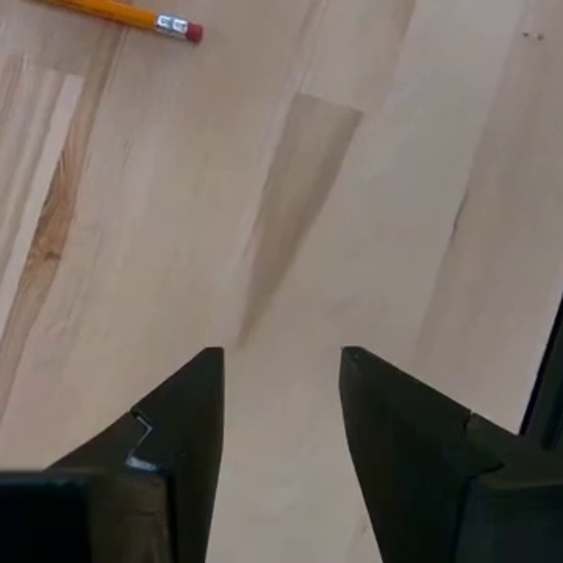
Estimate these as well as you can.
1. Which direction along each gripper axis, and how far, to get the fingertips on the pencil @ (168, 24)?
left: 0.045 m, up: 0.088 m, forward: 0.149 m
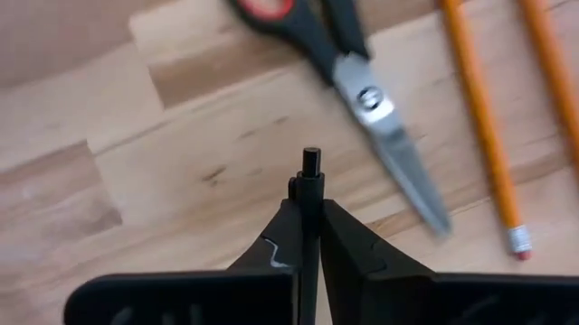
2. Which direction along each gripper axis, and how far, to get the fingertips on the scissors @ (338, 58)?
right: 0.011 m, up: 0.056 m, forward: 0.045 m
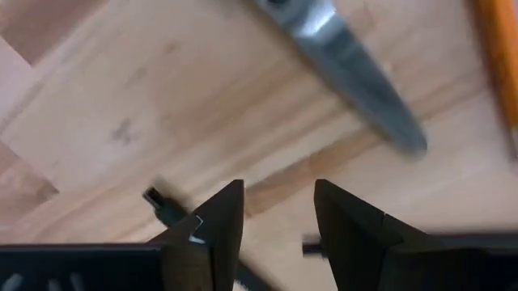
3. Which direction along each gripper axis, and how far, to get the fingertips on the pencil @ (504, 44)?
right: 0.066 m, up: 0.058 m, back: 0.009 m
